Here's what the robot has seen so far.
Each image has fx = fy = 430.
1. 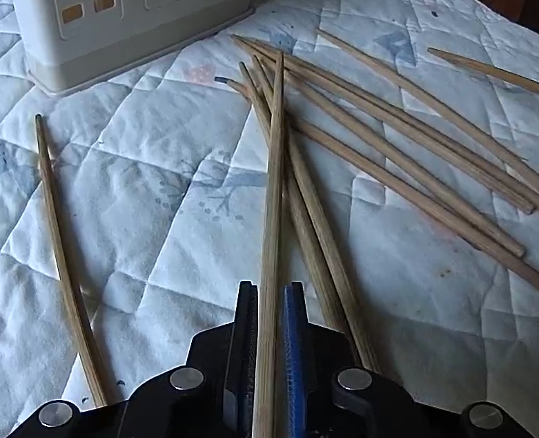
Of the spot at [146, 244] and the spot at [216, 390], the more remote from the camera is the spot at [146, 244].
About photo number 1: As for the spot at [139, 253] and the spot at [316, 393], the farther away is the spot at [139, 253].
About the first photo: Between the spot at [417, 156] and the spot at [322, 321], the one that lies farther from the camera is the spot at [417, 156].
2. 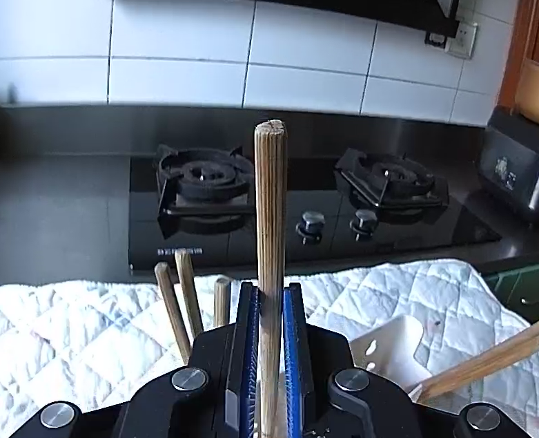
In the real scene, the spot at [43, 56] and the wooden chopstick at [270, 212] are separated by 968 mm, point to point.
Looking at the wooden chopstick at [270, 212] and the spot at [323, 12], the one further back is the spot at [323, 12].
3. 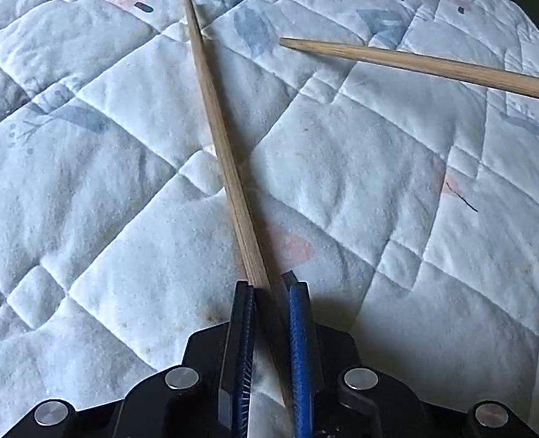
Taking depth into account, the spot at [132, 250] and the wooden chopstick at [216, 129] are 61 mm apart.
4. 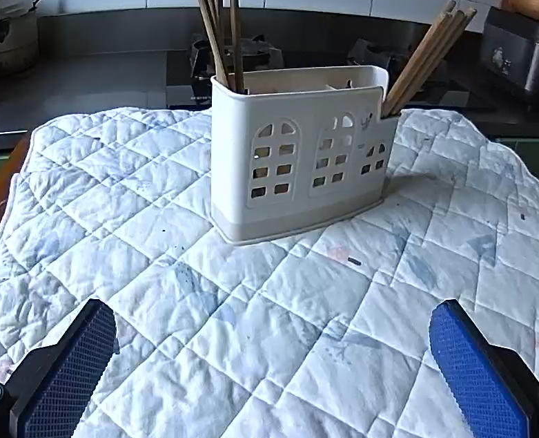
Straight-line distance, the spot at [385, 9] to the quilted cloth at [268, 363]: 1212 mm.
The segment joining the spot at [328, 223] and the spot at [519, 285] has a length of 211 mm.
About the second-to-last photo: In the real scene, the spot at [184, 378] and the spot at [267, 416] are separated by 45 mm, point to point.
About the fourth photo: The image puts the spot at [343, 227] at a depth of 432 mm.
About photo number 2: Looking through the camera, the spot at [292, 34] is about 976 mm away.
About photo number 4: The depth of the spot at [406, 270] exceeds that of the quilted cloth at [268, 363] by 93 mm.
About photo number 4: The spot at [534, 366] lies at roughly 288 mm from the camera.
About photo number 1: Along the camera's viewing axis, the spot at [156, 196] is 202 mm out.
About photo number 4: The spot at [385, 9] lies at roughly 1174 mm from the camera.
